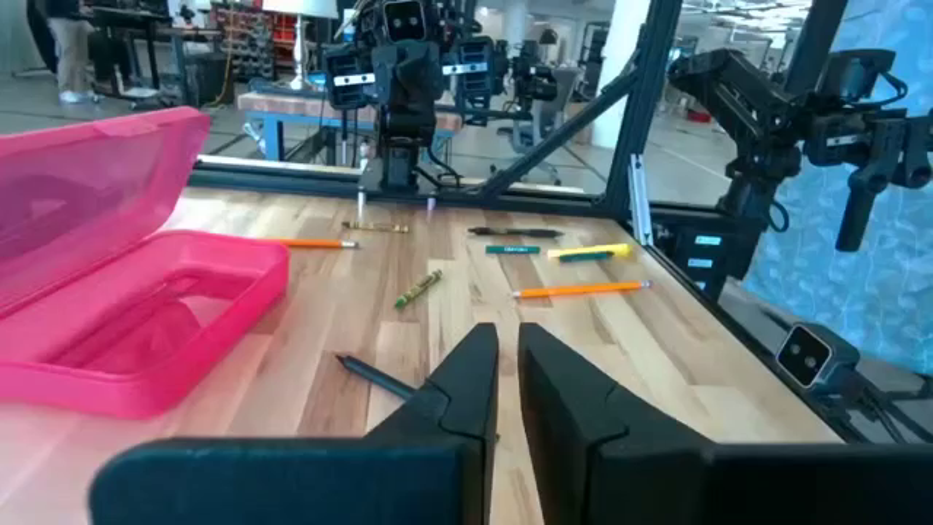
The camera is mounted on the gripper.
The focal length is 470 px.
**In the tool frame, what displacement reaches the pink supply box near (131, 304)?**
left: 30.7 cm, then down: 11.5 cm, then forward: 27.6 cm

